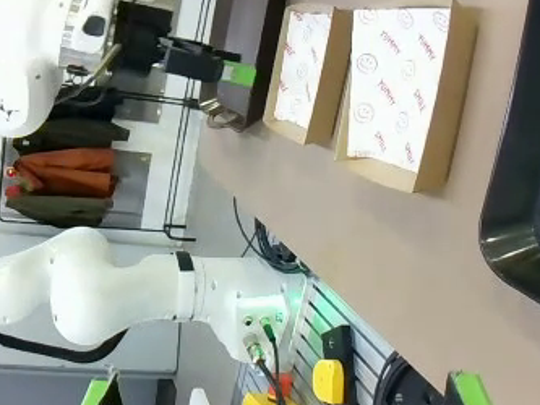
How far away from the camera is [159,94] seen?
4.236m

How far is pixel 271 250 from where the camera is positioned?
99.2 cm

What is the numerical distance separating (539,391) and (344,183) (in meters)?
0.301

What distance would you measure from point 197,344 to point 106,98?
73.68 inches

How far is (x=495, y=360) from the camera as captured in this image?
354 millimetres

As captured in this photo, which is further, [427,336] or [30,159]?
[30,159]

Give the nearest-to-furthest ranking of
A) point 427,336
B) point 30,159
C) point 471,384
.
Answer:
point 471,384, point 427,336, point 30,159

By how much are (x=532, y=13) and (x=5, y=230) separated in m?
4.247

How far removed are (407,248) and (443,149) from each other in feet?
0.293

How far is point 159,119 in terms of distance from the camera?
428.2 centimetres

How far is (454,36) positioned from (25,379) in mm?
4497

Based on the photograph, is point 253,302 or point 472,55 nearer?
point 472,55

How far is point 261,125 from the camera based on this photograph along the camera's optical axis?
79.8cm

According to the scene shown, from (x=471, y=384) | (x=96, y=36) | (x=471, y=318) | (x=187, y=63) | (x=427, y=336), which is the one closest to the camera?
(x=471, y=384)

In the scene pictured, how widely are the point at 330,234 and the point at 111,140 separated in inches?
146.52

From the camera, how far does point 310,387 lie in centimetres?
86.8

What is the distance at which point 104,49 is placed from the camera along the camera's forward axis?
59.5cm

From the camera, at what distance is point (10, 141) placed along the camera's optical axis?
12.663 feet

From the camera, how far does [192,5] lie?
406.6 cm

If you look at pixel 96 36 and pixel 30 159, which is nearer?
pixel 96 36

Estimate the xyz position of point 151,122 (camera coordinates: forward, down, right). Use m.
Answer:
(4.275, -0.598, -0.876)

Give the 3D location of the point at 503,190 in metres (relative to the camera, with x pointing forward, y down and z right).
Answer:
(0.333, -0.008, 0.140)

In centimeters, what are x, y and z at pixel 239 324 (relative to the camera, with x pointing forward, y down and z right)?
(96.1, 20.3, -5.1)
